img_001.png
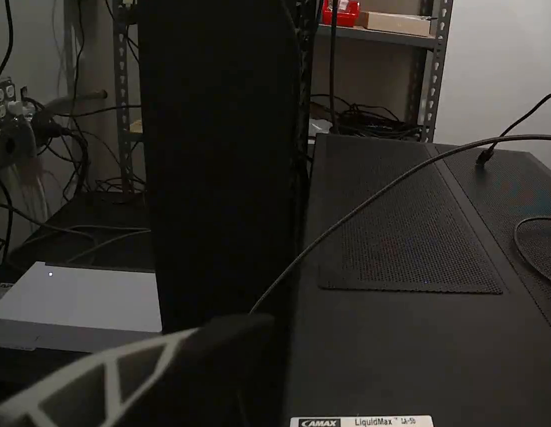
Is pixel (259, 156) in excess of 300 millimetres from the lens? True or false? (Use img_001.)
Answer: True
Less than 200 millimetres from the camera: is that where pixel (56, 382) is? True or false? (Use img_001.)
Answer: True
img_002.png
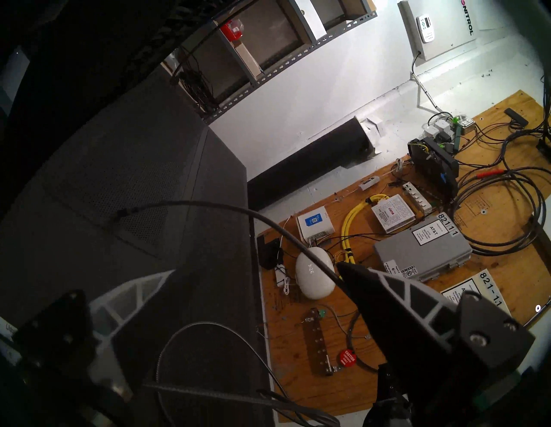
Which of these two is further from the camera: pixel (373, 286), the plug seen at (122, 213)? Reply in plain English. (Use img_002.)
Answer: Looks like the plug seen at (122, 213).
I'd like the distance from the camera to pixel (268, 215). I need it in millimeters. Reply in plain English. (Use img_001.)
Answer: 503 millimetres, roughly.
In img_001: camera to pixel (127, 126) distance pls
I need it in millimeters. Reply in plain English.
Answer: Close to 1645 millimetres.
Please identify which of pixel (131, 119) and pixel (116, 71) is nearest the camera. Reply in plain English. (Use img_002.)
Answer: Pretty sure it's pixel (116, 71).
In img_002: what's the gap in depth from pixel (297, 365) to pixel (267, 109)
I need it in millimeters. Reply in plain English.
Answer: 525 millimetres.
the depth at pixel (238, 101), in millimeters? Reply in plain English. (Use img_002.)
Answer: Looks like 1173 millimetres.
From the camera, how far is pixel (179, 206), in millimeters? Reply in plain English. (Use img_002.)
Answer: I'd say 293 millimetres.
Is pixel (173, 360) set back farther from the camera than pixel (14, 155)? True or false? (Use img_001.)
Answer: False
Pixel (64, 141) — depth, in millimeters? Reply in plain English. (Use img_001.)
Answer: Somewhere near 1557 millimetres.
